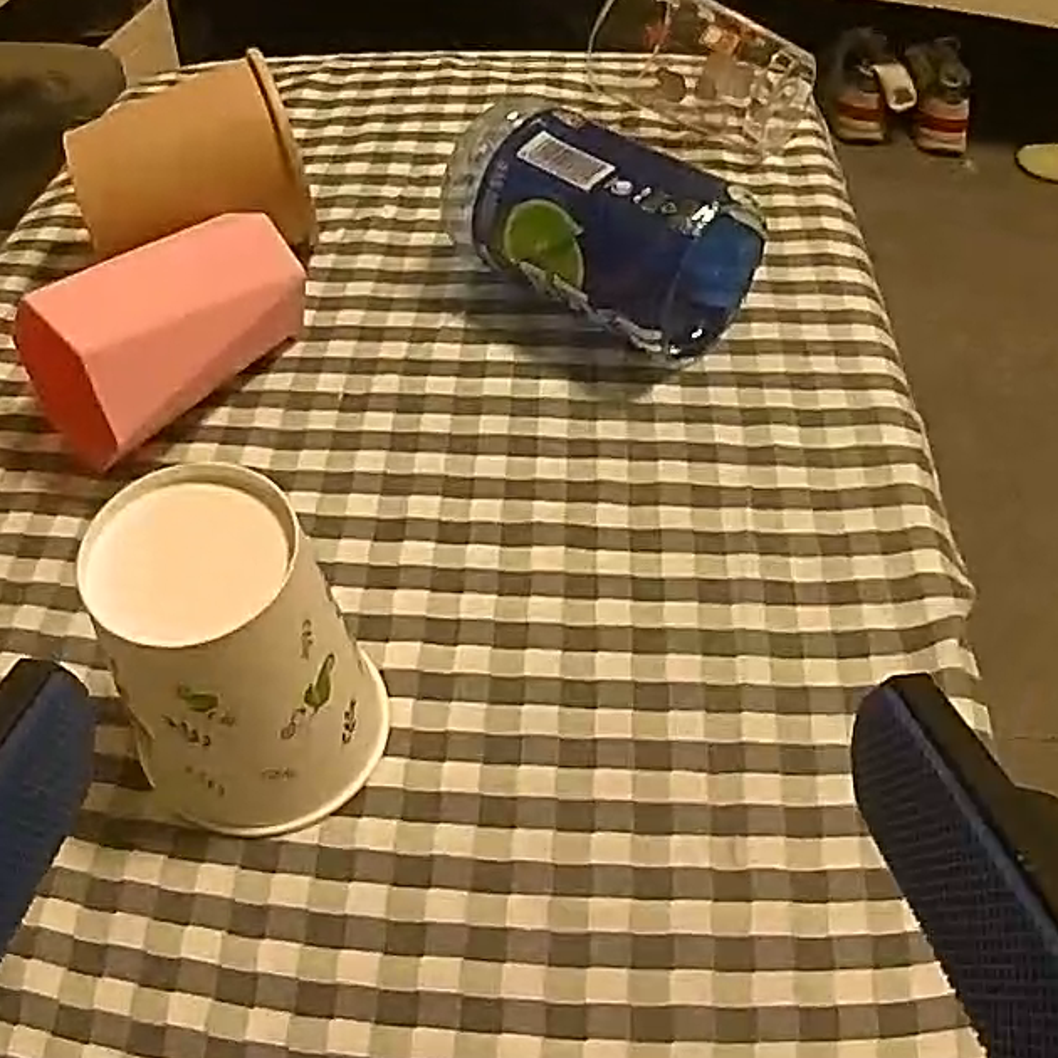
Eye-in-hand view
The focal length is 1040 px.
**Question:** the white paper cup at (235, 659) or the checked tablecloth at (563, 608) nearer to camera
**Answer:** The white paper cup.

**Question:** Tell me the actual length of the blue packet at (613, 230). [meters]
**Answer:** About 0.116 m.

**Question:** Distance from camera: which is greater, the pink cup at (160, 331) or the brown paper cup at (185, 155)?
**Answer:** The brown paper cup.

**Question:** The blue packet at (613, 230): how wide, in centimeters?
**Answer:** About 6.6 cm.

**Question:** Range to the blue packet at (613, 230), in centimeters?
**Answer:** About 35.1 cm.

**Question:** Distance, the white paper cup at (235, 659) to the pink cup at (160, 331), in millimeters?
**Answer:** About 151 mm.

